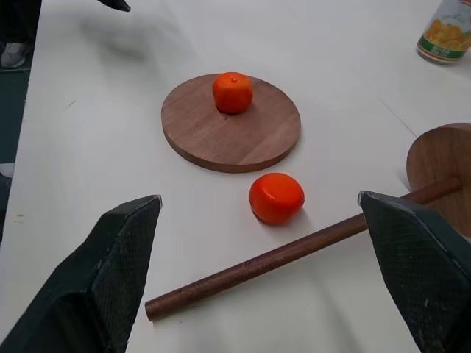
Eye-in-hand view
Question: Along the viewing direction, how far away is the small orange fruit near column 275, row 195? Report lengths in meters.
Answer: About 0.211 meters from the camera.

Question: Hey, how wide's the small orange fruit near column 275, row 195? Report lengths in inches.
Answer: My estimate is 1.6 inches.

